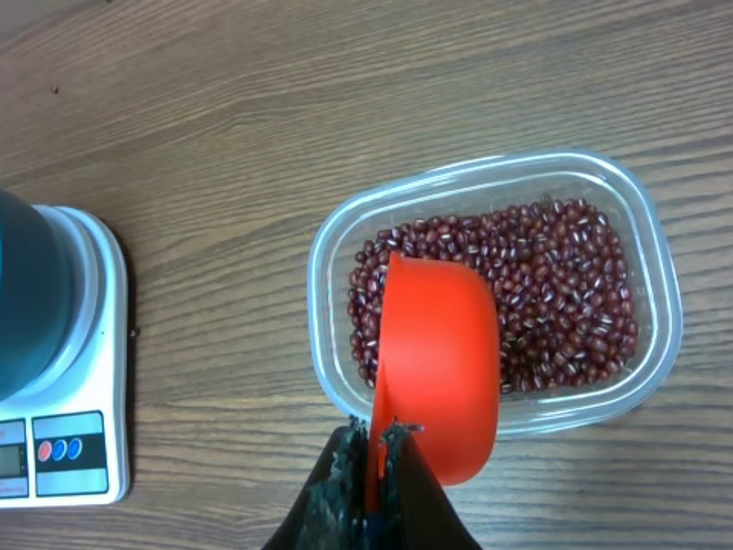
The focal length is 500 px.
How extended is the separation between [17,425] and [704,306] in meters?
0.453

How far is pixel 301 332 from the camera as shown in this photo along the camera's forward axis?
1.059 ft

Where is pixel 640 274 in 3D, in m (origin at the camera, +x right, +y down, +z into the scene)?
(0.115, 0.000, 0.202)

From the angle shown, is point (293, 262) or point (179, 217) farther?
point (179, 217)

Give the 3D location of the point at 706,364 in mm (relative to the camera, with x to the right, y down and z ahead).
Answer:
(167, 44, 236)

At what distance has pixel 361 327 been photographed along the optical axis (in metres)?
0.256

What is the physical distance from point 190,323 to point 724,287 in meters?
0.327

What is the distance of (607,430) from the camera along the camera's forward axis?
247mm

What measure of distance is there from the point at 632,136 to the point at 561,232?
8.5 centimetres

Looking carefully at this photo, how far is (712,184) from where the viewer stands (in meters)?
0.250

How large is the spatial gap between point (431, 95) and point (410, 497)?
29.5cm

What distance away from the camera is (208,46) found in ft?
1.321

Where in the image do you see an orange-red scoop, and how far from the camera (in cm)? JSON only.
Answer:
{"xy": [434, 359], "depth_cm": 11.6}

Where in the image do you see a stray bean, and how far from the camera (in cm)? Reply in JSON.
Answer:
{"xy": [132, 330], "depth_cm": 36.9}

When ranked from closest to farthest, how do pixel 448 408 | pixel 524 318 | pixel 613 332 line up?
pixel 448 408, pixel 613 332, pixel 524 318

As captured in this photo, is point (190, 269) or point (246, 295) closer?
point (246, 295)

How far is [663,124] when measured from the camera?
0.264m

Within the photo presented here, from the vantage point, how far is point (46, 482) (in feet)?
1.168

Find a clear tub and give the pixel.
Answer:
(652,283)

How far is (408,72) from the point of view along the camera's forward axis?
329mm
